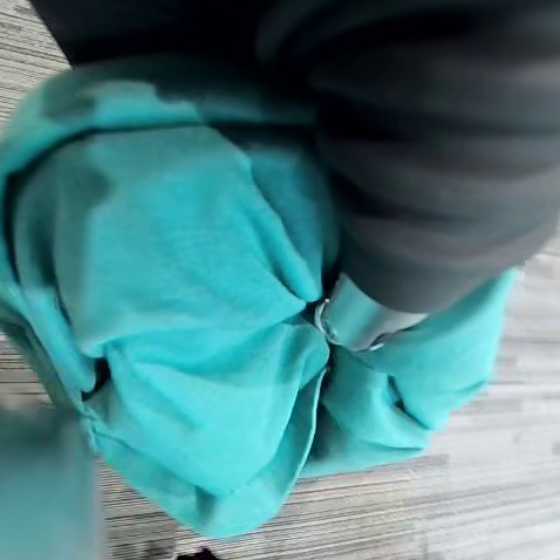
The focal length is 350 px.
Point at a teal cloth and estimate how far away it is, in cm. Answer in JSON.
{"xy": [150, 223], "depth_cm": 7.5}
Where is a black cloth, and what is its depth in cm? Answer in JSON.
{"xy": [457, 132], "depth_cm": 5.7}
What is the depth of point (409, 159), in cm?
6.2
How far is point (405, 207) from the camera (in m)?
0.067
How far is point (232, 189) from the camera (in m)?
0.074
